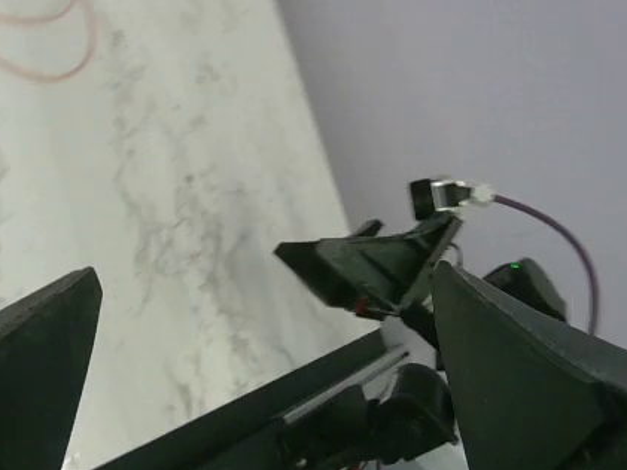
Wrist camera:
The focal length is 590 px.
Range to the surface at (450, 133)?
A: 61.8 cm
B: 90.5 cm
C: 42.2 cm
B
Find the depth of the surface at (292, 402).
A: 129.9 cm
B: 64.7 cm
C: 260.8 cm
D: 523.4 cm
B
what is distance of the surface at (227, 67) to the camera
A: 75.3 cm
B: 155.9 cm
C: 108.4 cm
D: 224.3 cm
A
Say how far the surface at (450, 133) is from the surface at (626, 390).
A: 142.0 cm
B: 86.3 cm
C: 233.5 cm
D: 384.1 cm
B
How far away from the viewer does the surface at (450, 232) sit?
A: 186.4 cm
B: 77.2 cm
C: 49.7 cm
D: 120.0 cm
C
